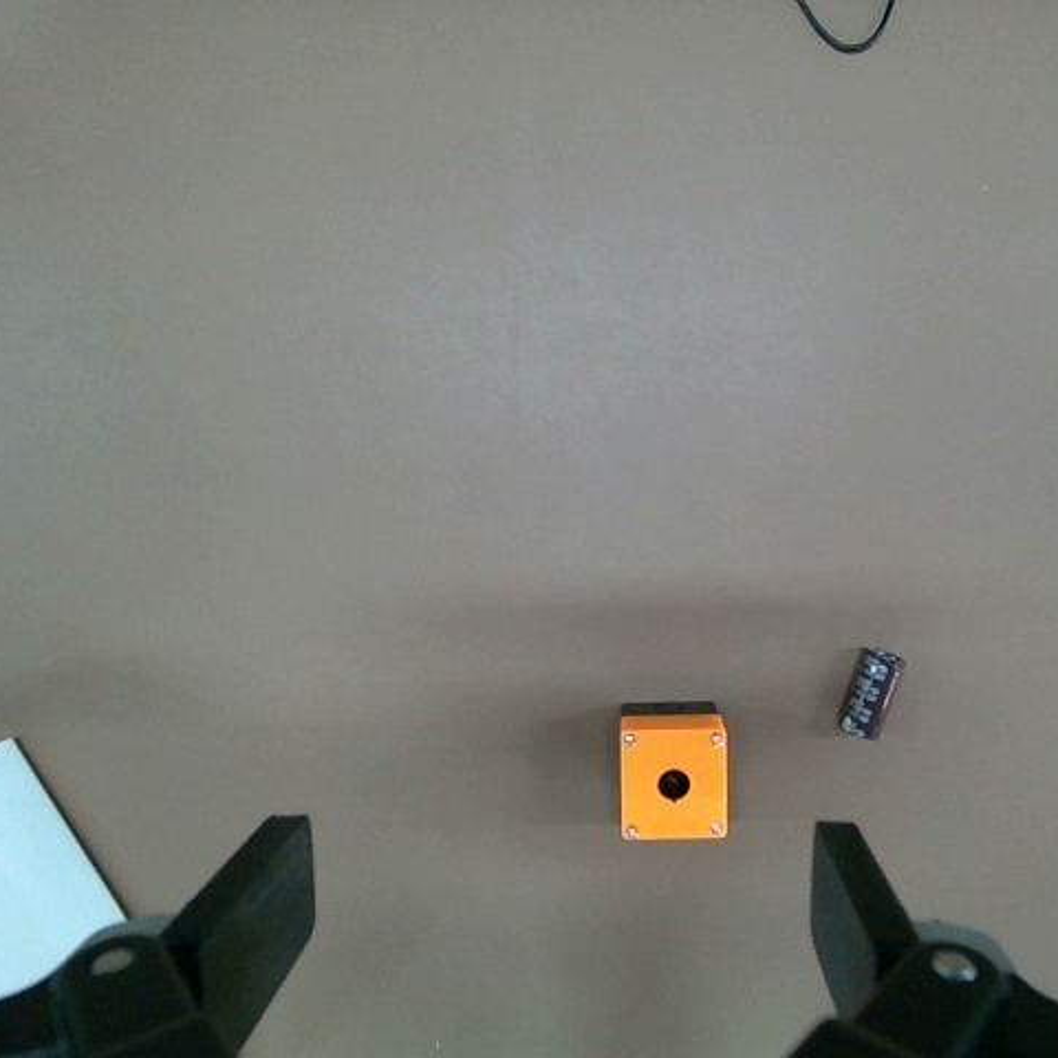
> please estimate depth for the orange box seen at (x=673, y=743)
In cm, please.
Close to 58.0 centimetres.
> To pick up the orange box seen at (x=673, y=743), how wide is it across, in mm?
About 72 millimetres across.
